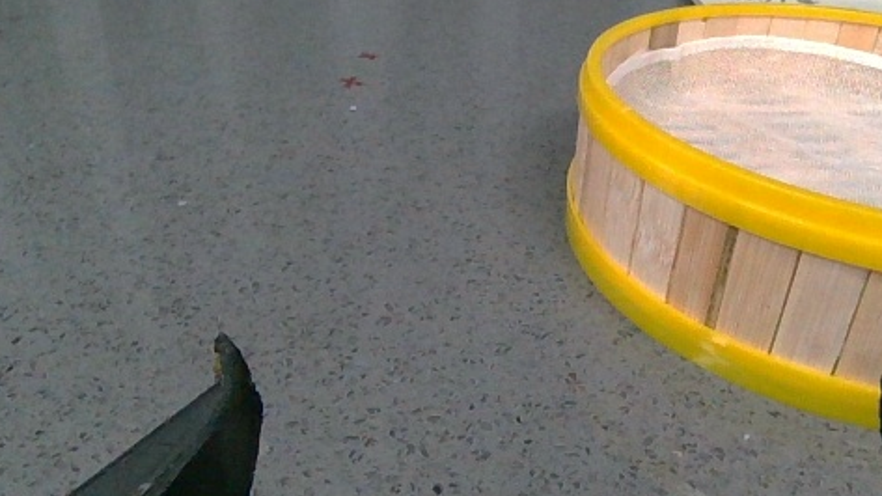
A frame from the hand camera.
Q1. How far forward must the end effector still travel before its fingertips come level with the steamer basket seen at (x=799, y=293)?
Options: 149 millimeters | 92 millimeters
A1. 92 millimeters

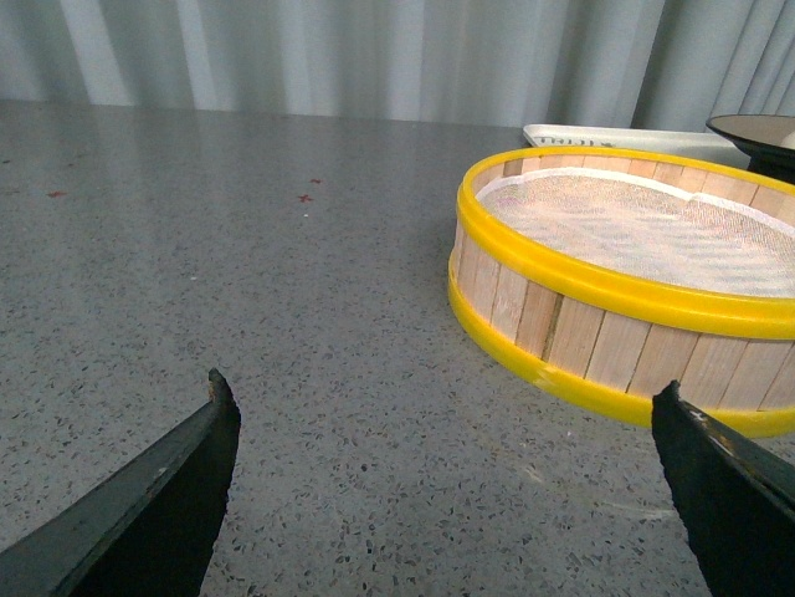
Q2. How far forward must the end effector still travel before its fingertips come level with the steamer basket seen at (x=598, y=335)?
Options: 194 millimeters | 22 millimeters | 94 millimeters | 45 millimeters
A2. 94 millimeters

